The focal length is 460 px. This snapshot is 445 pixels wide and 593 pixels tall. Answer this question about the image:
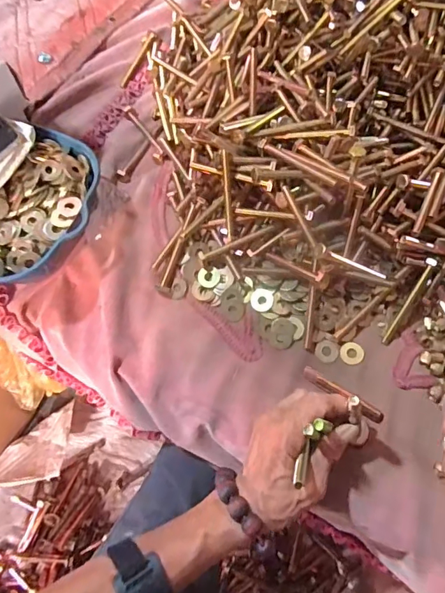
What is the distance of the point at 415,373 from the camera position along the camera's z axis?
1.575 ft

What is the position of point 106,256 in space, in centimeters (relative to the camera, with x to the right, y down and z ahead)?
(-13.5, -4.9, 54.1)

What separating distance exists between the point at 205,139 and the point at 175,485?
38.0cm

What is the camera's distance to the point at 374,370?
0.49 metres

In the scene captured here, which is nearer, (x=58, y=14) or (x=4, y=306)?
(x=4, y=306)

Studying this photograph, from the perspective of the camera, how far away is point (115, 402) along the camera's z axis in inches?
19.79

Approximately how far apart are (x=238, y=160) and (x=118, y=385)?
278mm

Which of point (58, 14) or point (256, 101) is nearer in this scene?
point (256, 101)

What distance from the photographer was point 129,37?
67.8 cm

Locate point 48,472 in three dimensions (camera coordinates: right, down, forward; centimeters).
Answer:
(-29.5, 29.8, 82.9)

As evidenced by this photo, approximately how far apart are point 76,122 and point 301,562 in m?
0.79

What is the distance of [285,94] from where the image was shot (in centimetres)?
53.7

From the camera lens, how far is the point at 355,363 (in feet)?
1.60

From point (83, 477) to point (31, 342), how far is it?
0.46 meters

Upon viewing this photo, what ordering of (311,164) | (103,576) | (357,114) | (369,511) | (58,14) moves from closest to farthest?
(103,576) → (369,511) → (311,164) → (357,114) → (58,14)

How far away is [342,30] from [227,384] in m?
0.47

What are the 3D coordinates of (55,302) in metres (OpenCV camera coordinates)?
(-0.187, 0.005, 0.529)

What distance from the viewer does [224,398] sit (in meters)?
0.48

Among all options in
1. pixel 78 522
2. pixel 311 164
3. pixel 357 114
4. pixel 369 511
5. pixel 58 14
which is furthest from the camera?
pixel 78 522

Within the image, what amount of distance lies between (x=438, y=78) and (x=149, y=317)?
47.0 cm

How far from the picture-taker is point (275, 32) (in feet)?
1.81

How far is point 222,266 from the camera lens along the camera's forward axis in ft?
1.71

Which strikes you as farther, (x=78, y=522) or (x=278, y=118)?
(x=78, y=522)
